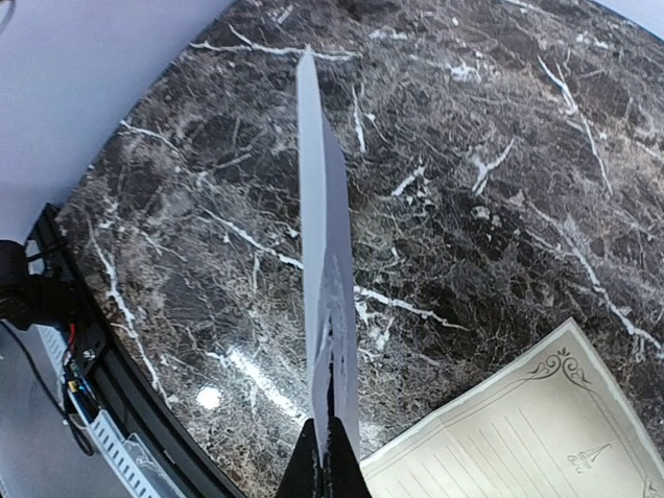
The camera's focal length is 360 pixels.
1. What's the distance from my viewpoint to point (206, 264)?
About 343 millimetres.
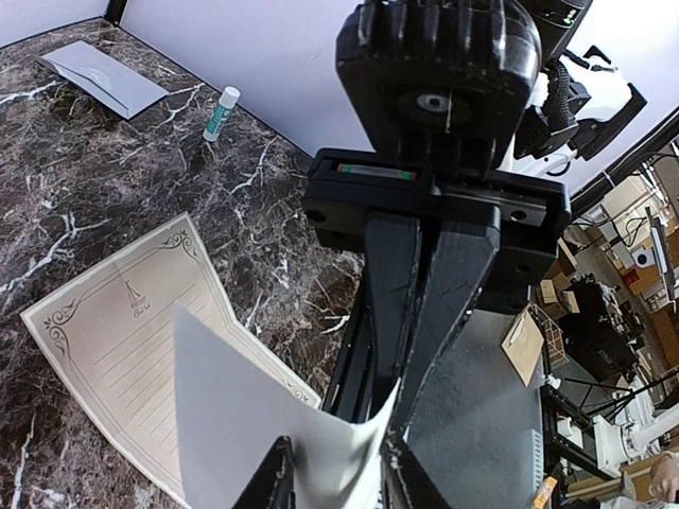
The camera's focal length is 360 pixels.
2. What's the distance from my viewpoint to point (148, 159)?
About 424 millimetres.
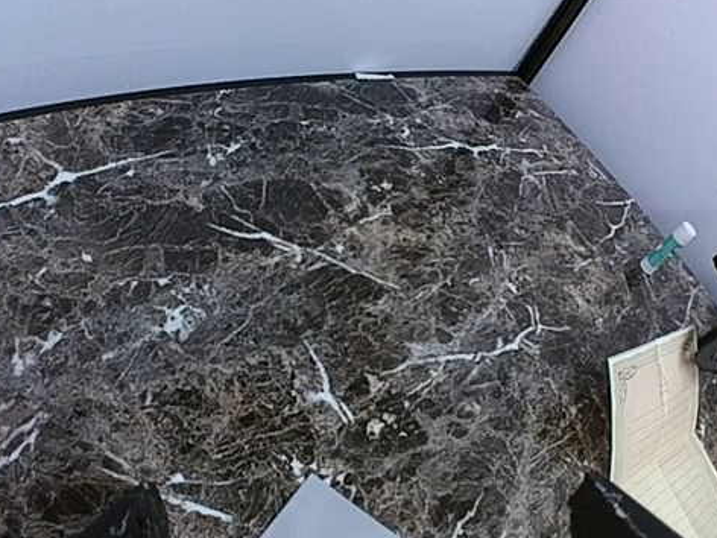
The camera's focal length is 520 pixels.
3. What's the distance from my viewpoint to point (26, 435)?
About 266 millimetres.
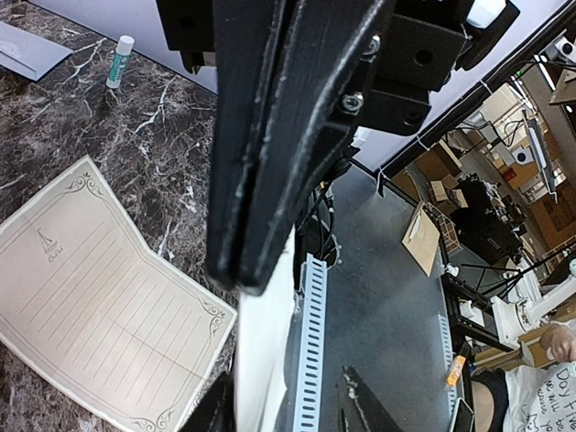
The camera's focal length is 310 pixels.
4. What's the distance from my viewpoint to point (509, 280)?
About 2501 millimetres.
